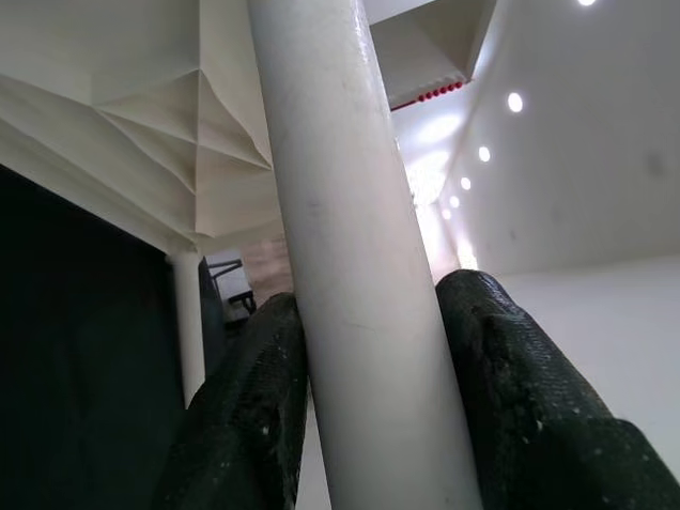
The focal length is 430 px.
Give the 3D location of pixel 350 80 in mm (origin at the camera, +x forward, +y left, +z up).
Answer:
(86, -2, 35)

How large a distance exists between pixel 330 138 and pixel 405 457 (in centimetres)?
5.7

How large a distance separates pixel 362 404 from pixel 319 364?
0.011 meters

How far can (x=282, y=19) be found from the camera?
9.0 centimetres

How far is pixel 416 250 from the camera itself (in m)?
0.083

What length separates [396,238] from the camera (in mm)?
81

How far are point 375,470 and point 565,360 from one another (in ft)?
0.111

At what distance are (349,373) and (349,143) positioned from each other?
4.2 cm

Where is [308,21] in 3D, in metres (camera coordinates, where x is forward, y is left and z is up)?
(0.089, 0.007, 0.048)

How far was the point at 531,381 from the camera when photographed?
0.059m

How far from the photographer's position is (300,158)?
8.5 centimetres

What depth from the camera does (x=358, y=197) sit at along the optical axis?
81mm

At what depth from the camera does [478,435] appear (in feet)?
0.232

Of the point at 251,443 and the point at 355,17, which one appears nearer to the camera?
the point at 251,443

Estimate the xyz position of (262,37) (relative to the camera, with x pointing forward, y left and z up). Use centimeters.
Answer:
(9.3, 1.7, 4.7)

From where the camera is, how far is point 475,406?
71mm

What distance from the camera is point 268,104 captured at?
3.65 inches

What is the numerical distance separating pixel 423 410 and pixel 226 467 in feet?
0.107
